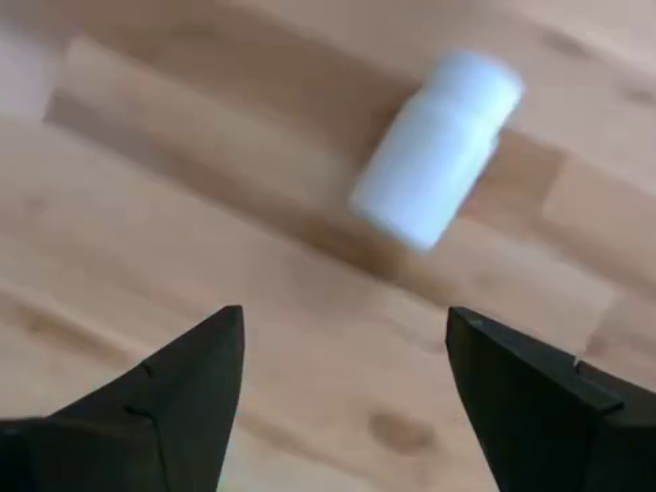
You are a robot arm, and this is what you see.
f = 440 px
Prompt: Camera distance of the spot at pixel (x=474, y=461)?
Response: approximately 0.217m

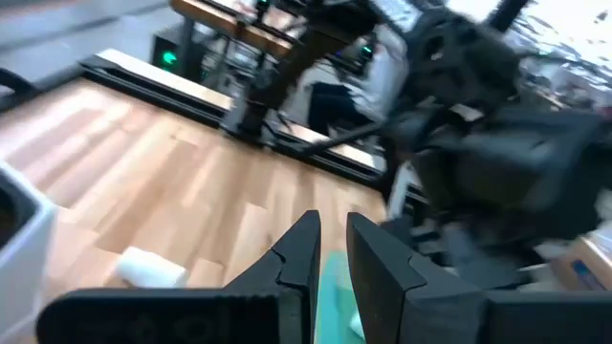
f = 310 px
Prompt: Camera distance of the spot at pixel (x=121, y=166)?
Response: approximately 0.505m

